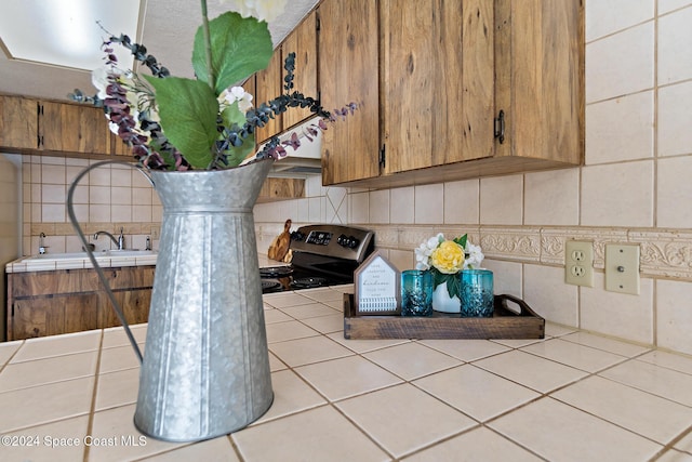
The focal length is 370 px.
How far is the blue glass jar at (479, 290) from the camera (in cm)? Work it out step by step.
Edge pixels: (476, 268), (476, 317)
Real size ≈ 11.5 cm
Size in pixels = 317 − 268 = 49 px
Depth = focal length × real size ÷ size in pixels = 370 × 11.5 ÷ 49 = 86.8 cm
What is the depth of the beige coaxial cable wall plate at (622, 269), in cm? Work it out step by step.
Edge pixels: (622, 243), (622, 293)
Real size ≈ 11.2 cm
Size in pixels = 293 − 243 = 50 px
Depth = focal length × real size ÷ size in pixels = 370 × 11.2 ÷ 50 = 82.9 cm
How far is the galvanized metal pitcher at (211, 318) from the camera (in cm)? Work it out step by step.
Edge pixels: (199, 172), (203, 441)
Real size ≈ 32.9 cm
Size in pixels = √((203 − 199)² + (441 − 172)²) = 269 px
Depth = focal length × real size ÷ size in pixels = 370 × 32.9 ÷ 269 = 45.3 cm
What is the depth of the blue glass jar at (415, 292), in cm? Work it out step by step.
Edge pixels: (417, 269), (417, 316)
Real size ≈ 11.4 cm
Size in pixels = 316 − 269 = 47 px
Depth = focal length × real size ÷ size in pixels = 370 × 11.4 ÷ 47 = 89.7 cm
